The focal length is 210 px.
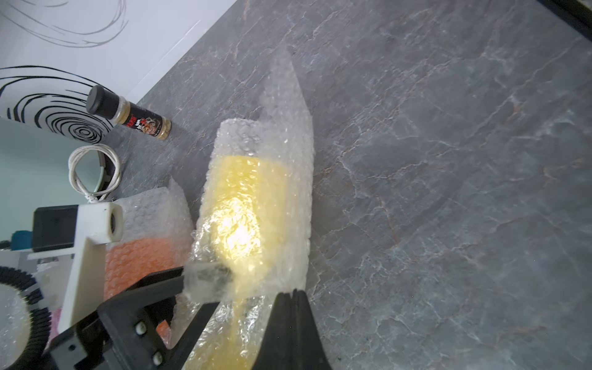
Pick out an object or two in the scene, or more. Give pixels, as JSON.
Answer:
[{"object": "orange glass", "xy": [138, 260]}]

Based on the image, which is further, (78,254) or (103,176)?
(103,176)

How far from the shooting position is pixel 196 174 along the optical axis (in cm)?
31.7

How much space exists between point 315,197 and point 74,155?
1.382 feet

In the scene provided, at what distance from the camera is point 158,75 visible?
465 millimetres

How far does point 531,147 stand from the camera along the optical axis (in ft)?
0.497

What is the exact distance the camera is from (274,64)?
0.291 metres

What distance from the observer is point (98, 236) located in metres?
0.164

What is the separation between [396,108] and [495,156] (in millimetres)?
85

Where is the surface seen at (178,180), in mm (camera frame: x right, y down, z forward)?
(-181, -7, 335)

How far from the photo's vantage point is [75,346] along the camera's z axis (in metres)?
0.127

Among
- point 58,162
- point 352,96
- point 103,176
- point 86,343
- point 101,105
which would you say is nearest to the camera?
point 86,343

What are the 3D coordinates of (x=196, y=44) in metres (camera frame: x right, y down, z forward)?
(-0.181, -0.250, 0.396)

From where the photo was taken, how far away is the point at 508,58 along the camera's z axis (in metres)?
0.169

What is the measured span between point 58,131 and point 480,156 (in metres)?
0.801

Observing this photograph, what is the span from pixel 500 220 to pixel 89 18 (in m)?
0.618

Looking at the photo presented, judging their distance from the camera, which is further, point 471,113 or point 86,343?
point 471,113

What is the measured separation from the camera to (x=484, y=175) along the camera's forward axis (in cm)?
16.0
